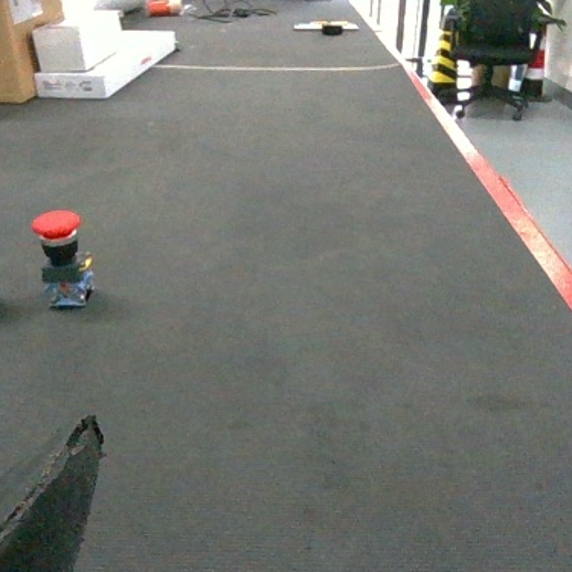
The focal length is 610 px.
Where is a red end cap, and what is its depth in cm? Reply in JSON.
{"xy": [57, 223], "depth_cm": 50.3}
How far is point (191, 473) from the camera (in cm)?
37.6
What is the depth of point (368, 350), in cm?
48.8
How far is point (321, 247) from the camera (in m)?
0.648
